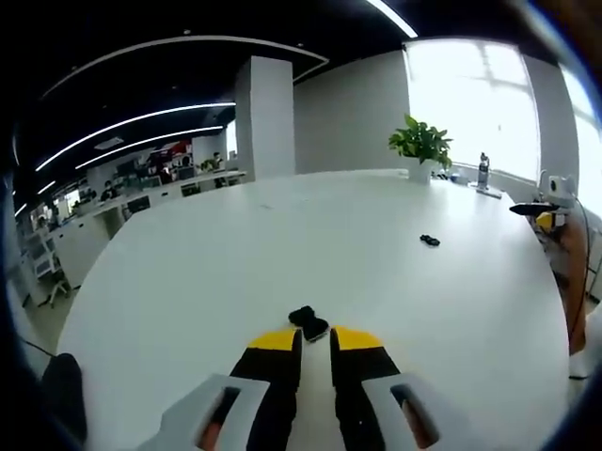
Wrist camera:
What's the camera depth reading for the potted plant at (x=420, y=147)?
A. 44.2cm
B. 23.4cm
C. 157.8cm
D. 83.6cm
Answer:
D
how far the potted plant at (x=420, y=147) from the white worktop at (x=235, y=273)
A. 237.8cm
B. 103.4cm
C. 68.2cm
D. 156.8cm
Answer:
B
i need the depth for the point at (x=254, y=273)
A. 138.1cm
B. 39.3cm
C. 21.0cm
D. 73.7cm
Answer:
C
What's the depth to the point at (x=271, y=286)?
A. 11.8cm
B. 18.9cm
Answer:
B
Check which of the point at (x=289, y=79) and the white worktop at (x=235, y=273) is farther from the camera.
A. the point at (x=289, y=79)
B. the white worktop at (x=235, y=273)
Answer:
A
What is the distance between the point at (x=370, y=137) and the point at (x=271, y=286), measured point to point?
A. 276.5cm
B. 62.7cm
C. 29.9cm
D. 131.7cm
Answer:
A
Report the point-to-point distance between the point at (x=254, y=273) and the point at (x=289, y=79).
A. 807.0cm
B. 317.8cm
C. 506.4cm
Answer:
B
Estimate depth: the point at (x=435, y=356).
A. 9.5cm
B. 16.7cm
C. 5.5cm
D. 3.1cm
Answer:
A
